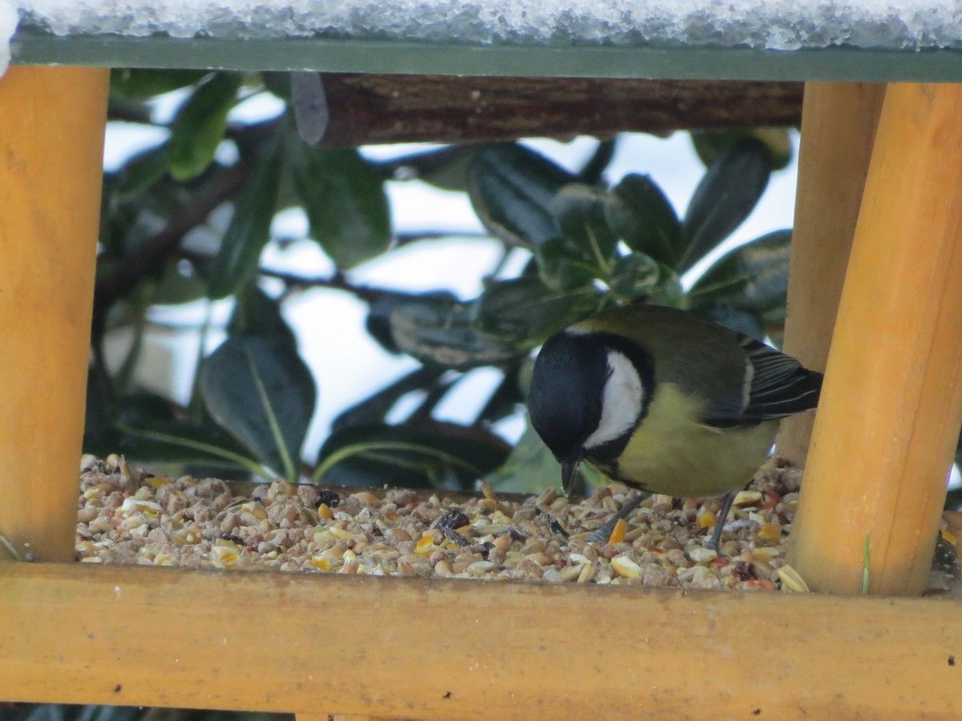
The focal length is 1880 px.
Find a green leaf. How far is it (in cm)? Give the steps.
Location: (410, 456)
Edge pixels: (317, 460), (508, 452)
Apparent span = √((508 − 317)² + (460 − 452)²) = 191 px
Physical span ≈ 8.3 cm
Depth = focal length × physical span / apparent span = 1880 × 8.3 / 191 = 81.7 cm
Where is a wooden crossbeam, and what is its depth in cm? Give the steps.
Location: (543, 107)
Edge pixels: (328, 107), (798, 104)
Apparent span = √((798 − 328)² + (107 − 104)²) = 470 px
Physical span ≈ 19.1 cm
Depth = focal length × physical span / apparent span = 1880 × 19.1 / 470 = 76.4 cm
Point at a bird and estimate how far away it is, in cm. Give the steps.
Location: (663, 404)
Edge pixels: (530, 389), (813, 407)
Apparent span = √((813 − 530)² + (407 − 389)²) = 284 px
Physical span ≈ 11.0 cm
Depth = focal length × physical span / apparent span = 1880 × 11.0 / 284 = 72.8 cm
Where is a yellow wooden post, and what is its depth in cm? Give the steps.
Location: (824, 224)
Edge pixels: (793, 461), (845, 82)
Apparent span = √((845 − 793)² + (461 − 82)²) = 383 px
Physical span ≈ 14.6 cm
Depth = focal length × physical span / apparent span = 1880 × 14.6 / 383 = 71.7 cm
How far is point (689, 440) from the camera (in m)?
0.727
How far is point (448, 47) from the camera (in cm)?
48.9
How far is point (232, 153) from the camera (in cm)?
92.9
